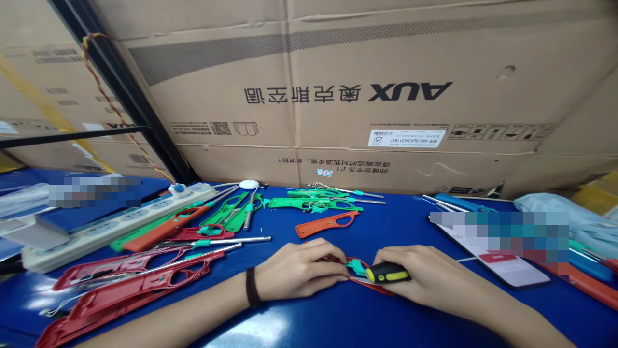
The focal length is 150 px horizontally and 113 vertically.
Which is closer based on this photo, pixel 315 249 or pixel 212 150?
pixel 315 249

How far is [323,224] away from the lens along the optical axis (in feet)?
1.073

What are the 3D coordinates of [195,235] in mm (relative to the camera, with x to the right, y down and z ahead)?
(-230, 159, 301)

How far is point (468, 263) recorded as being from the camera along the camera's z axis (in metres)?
0.256

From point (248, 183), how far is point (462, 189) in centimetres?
60.6

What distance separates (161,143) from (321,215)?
499 millimetres

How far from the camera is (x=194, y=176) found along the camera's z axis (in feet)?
1.707

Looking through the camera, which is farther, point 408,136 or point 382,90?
point 408,136

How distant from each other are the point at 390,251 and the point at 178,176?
0.607 metres

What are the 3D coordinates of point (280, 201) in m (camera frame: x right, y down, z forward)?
(-0.086, 0.093, 0.400)

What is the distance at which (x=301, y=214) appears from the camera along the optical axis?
1.187 ft

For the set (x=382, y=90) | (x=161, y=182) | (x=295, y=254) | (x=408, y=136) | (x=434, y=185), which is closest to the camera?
(x=295, y=254)

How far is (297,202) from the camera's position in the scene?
39.0 centimetres

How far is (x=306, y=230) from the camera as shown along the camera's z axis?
0.314m

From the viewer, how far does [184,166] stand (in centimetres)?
49.1

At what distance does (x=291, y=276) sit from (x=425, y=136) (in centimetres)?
39.9

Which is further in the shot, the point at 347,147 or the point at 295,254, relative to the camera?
the point at 347,147

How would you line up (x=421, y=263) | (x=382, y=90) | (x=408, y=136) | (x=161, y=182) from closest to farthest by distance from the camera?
1. (x=421, y=263)
2. (x=382, y=90)
3. (x=408, y=136)
4. (x=161, y=182)

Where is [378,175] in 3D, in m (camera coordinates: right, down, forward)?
(0.172, 0.005, 0.413)

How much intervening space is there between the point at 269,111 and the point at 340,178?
282 mm

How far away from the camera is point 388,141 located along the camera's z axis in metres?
0.343

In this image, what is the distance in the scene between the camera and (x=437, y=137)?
324 millimetres

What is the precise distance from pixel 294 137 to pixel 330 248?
1.013 feet
